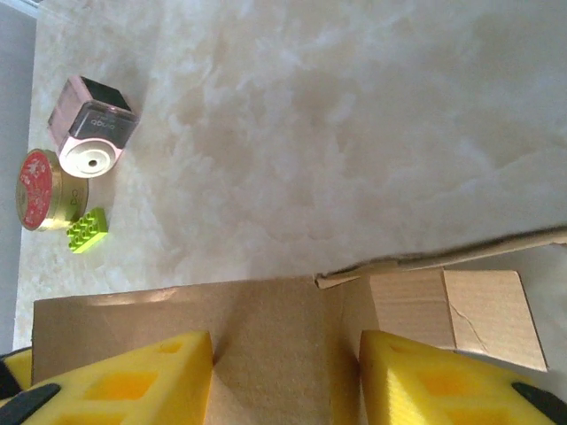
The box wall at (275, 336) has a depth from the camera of eight centimetres.
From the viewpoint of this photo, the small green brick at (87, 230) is thirty-nine centimetres away.
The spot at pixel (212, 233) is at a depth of thirty centimetres.
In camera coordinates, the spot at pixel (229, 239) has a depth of twenty-nine centimetres.
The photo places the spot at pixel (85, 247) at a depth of forty-one centimetres.
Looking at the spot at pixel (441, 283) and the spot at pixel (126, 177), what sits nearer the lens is the spot at pixel (441, 283).
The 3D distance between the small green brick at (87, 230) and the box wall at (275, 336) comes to thirty-eight centimetres.
